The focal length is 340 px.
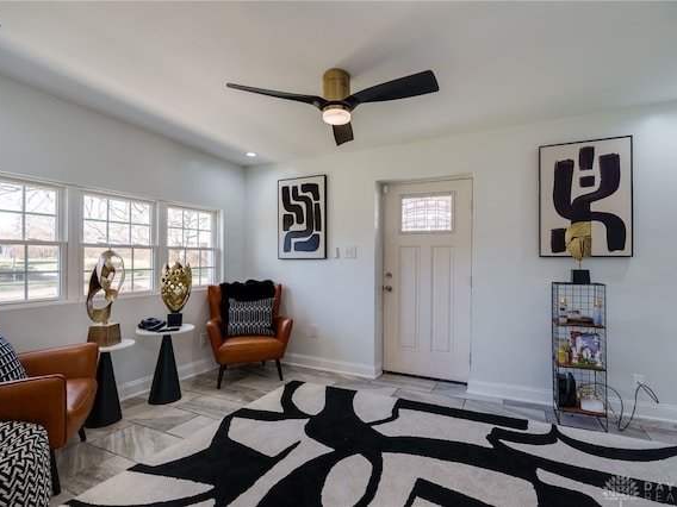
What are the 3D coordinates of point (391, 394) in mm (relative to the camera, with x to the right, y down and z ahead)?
(508, 1336, 3167)

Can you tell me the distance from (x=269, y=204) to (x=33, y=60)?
248 cm

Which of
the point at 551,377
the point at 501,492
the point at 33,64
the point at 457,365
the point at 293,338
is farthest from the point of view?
the point at 293,338

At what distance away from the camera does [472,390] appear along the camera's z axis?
10.4 feet

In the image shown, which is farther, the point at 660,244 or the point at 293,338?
the point at 293,338

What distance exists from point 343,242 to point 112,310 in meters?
2.29

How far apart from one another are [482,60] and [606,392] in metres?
2.62

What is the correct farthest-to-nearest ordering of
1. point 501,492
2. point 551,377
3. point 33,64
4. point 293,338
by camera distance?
point 293,338 > point 551,377 > point 33,64 > point 501,492

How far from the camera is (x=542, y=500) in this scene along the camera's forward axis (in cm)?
161

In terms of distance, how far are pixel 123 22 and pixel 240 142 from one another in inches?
70.0

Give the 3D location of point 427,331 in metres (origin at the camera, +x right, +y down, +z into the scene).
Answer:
(0.97, 0.85, 3.62)

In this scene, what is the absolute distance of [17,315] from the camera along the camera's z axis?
2487mm

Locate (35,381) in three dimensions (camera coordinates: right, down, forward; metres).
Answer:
(-1.56, 0.66, 1.82)

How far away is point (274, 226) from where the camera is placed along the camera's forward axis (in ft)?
14.2

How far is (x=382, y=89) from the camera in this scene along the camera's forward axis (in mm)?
1939

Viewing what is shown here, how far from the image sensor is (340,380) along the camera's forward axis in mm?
3593

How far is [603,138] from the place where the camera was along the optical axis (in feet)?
8.78

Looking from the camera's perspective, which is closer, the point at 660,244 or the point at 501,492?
the point at 501,492

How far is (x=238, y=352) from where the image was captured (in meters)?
3.36

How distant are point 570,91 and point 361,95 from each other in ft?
5.25

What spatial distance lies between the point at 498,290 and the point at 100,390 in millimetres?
3395

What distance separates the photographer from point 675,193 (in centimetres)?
249
